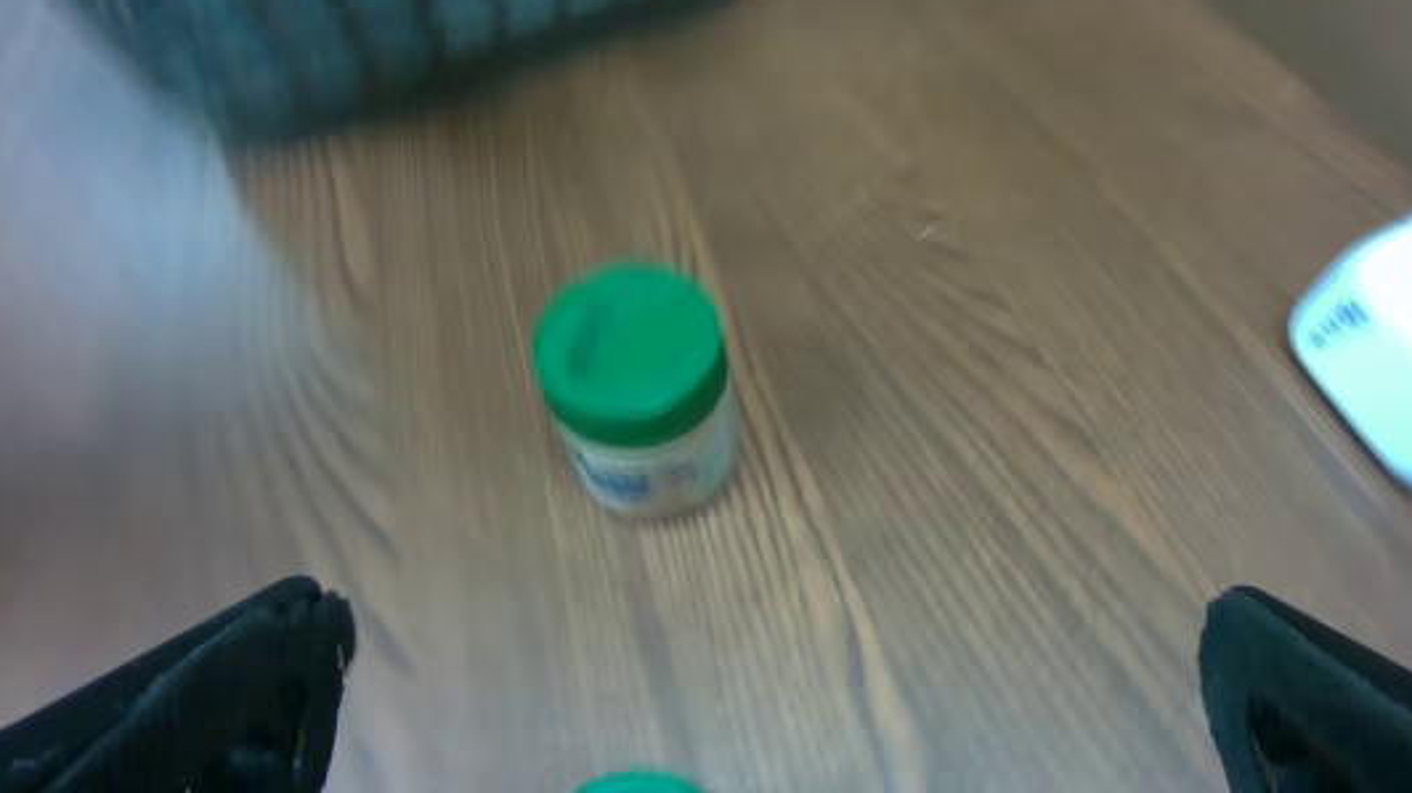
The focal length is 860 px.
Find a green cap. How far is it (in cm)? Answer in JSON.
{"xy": [630, 354], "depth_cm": 29.1}
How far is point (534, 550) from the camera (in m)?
0.337
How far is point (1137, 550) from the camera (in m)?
0.335
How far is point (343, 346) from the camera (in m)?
0.398
